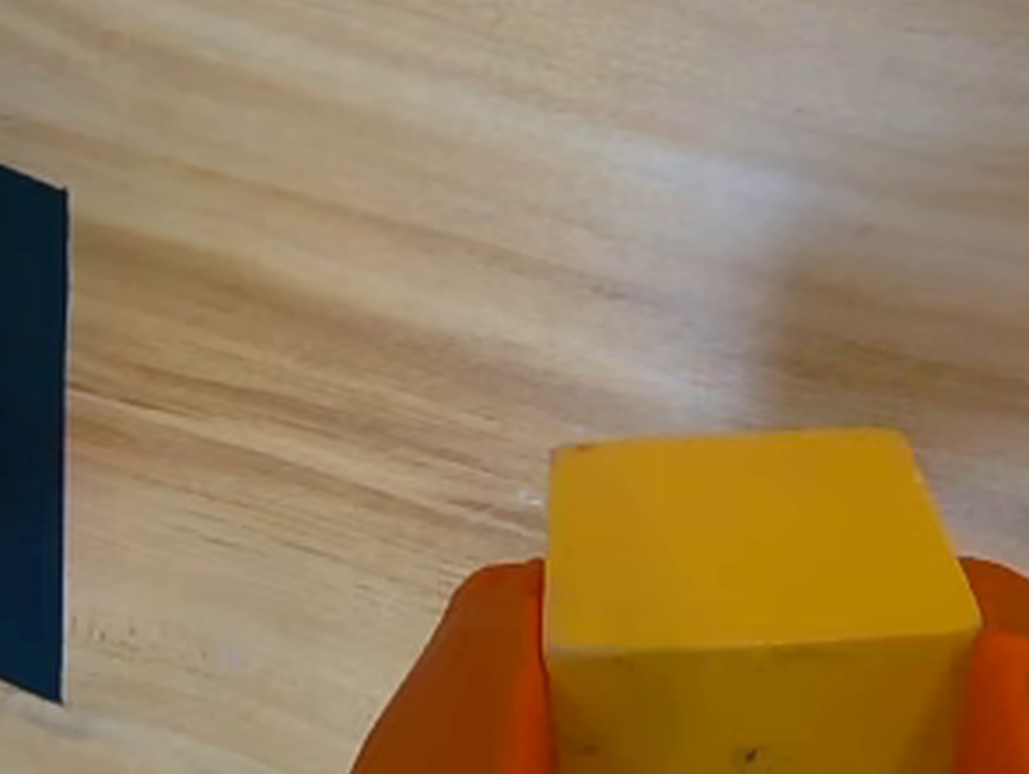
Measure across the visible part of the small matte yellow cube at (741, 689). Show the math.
Actual size ≈ 3.8 cm
Opposite edges: (555, 696), (958, 682)
Size in the image = √((958 - 555)² + (696 - 682)²) = 403 px
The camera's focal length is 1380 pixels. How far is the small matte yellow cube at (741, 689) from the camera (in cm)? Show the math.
Distance from the camera = focal length × actual size / size in the image = 1380 × 3.8 / 403 = 13.0 cm
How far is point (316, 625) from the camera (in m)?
0.245
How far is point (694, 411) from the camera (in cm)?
21.2
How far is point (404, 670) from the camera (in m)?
0.244
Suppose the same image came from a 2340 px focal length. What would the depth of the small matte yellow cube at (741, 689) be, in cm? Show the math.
Distance from the camera = focal length × actual size / size in the image = 2340 × 3.8 / 403 = 22.1 cm
